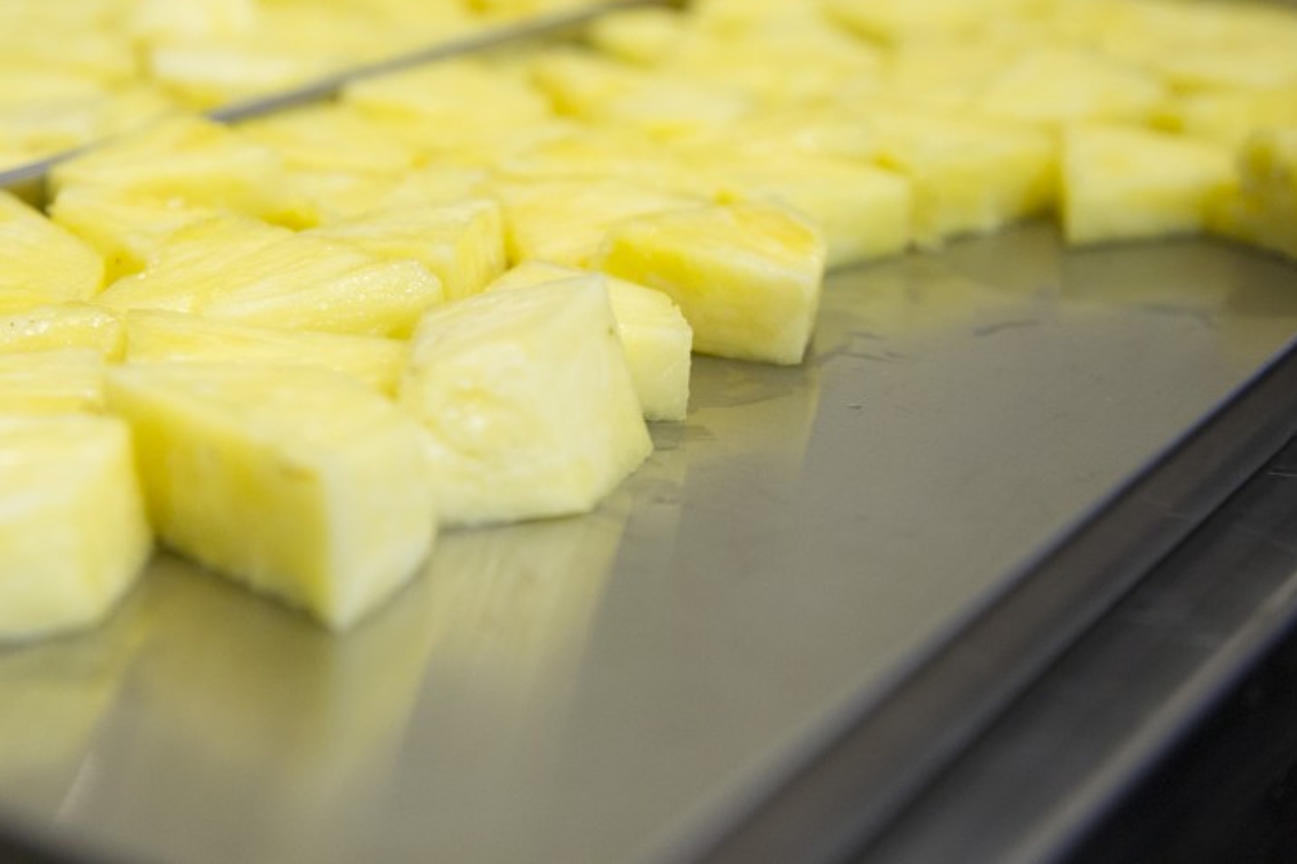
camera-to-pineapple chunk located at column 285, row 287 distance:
31.9cm
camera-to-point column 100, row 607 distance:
27.4cm
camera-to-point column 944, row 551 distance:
29.1cm
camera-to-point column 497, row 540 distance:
29.1cm
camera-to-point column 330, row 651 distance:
27.1cm
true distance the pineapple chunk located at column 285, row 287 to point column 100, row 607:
5.8cm
